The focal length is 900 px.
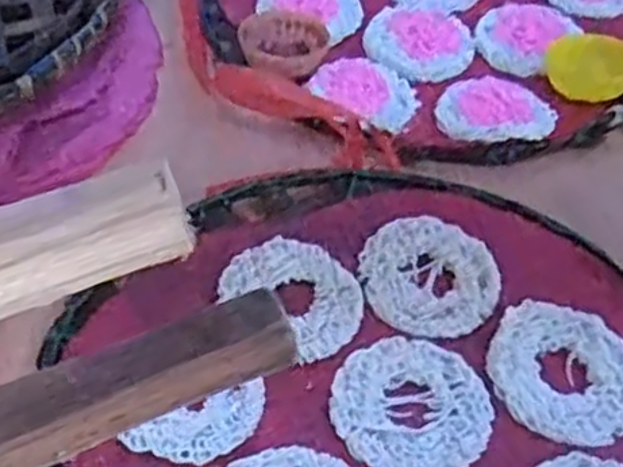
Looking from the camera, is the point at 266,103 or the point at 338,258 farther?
the point at 266,103

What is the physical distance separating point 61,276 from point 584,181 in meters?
0.483

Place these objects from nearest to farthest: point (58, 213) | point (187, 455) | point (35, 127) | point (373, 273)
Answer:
point (58, 213) < point (187, 455) < point (373, 273) < point (35, 127)

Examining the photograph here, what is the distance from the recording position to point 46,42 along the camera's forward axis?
56.4 centimetres

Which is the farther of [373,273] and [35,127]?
[35,127]

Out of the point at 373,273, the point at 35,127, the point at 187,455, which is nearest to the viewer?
the point at 187,455

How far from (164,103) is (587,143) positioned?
0.282 meters

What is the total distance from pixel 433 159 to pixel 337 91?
0.269ft

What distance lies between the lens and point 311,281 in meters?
0.507

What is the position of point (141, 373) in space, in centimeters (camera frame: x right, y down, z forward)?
(-4.0, 3.3, 20.7)

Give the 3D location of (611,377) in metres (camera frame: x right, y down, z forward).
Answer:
(0.155, 0.075, 0.481)

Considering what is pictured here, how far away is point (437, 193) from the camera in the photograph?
565mm

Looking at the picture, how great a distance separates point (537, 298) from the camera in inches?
20.07

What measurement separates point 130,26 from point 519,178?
291 mm

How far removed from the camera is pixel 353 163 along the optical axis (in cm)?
58.3

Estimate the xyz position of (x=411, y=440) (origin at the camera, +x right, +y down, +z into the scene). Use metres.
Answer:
(0.049, 0.102, 0.444)

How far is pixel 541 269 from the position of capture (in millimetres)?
529

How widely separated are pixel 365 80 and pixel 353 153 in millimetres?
73

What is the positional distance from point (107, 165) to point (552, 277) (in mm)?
277

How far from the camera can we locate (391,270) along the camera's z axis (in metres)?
0.518

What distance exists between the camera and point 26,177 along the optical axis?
0.543 meters

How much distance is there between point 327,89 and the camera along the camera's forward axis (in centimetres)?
61.6

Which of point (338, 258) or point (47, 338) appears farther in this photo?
point (338, 258)
